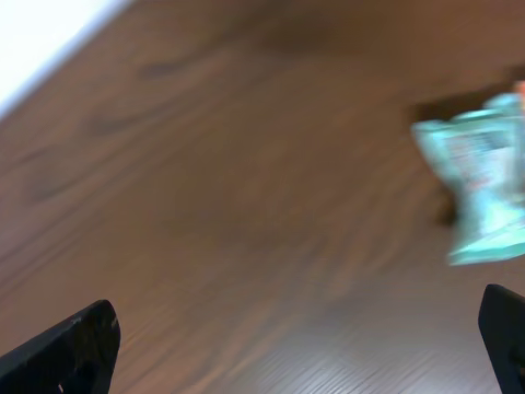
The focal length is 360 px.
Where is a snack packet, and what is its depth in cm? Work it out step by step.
Pixel: (474, 146)
Edge pixels: (472, 111), (513, 257)
Size in pixels = sqrt((513 - 472)^2 + (257 - 111)^2) = 152 px
Actual size ≈ 11.6 cm
Depth = focal length * actual size / size in pixels = 360 * 11.6 / 152 = 27.5 cm
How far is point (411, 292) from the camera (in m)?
0.304
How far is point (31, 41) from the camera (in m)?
0.305
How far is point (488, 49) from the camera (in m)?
0.302
